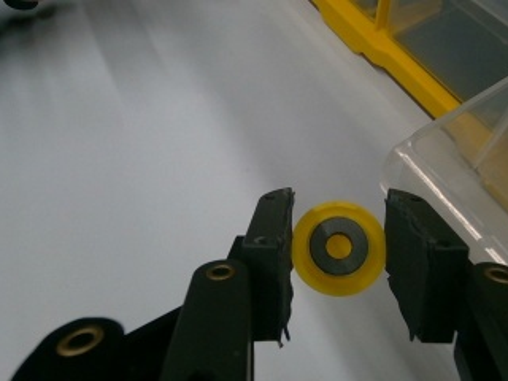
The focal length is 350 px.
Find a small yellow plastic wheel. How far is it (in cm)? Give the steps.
Position in the image: (338, 250)
Endpoints: (338, 202), (338, 296)
Apparent span = 296 − 202 = 94 px
True span ≈ 2.4 cm
Distance from the camera = focal length × true span / apparent span = 350 × 2.4 / 94 = 8.9 cm
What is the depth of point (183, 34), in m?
0.30
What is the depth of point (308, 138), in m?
0.24
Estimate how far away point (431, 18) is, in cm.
20.7
